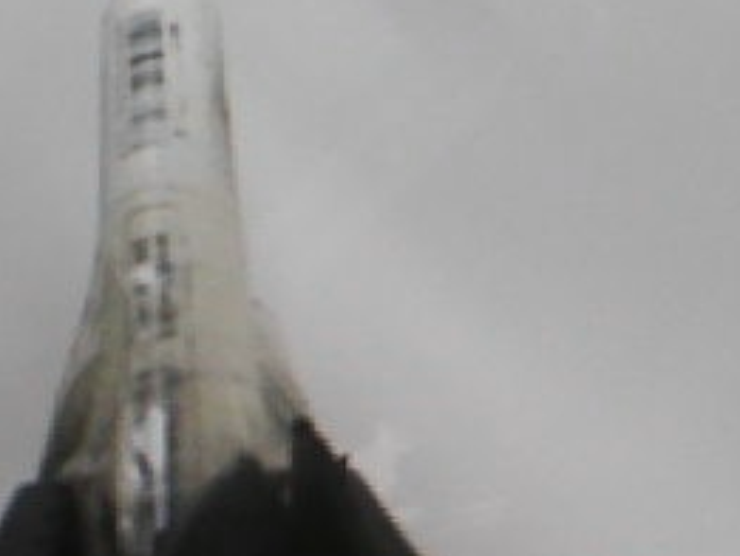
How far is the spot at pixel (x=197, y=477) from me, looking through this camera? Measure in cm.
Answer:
approximately 11.0 cm
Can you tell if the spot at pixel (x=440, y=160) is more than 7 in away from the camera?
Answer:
yes
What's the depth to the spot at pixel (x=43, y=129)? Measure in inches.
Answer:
approximately 11.7 in
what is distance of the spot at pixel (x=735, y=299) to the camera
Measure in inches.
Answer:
approximately 10.4 in
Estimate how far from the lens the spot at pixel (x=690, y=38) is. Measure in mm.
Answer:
approximately 268 mm
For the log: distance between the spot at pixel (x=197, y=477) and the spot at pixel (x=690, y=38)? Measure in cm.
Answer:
approximately 18.4 cm
